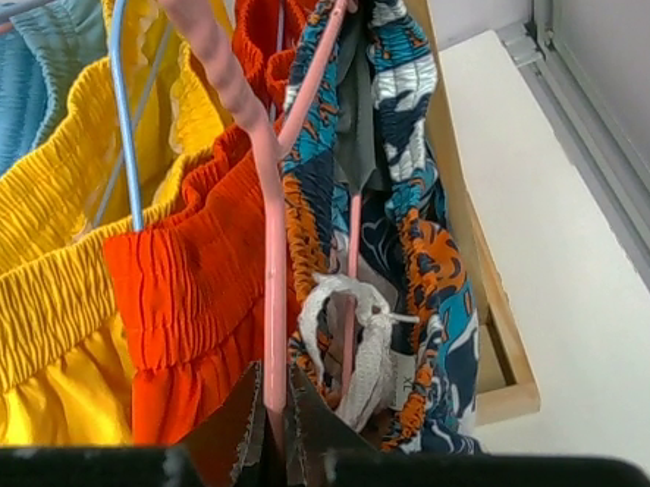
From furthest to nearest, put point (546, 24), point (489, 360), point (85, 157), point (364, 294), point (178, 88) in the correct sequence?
point (546, 24)
point (489, 360)
point (178, 88)
point (85, 157)
point (364, 294)

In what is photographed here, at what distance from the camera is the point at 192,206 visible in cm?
21.9

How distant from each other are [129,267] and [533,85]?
25.86 inches

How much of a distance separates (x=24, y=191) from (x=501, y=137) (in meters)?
0.56

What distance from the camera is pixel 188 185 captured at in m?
0.23

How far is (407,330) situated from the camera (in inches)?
8.07

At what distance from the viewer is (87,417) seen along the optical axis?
24.7 centimetres

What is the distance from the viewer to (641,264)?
1.899 ft

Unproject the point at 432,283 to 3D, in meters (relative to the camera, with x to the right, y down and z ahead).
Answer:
(0.039, 0.015, 0.210)

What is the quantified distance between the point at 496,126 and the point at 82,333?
57.4 cm

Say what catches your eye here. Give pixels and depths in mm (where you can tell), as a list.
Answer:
- pink hanger (245, 125)
- dark blue cartoon shorts (405, 226): 220 mm

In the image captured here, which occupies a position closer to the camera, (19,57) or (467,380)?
(467,380)

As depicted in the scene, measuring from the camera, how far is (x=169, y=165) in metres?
0.40

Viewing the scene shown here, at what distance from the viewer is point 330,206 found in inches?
7.76

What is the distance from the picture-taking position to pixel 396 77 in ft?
0.71

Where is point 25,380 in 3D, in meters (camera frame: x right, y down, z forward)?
(-0.126, 0.057, 0.223)

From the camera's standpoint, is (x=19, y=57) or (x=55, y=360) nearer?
(x=55, y=360)

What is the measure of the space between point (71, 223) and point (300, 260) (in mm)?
171
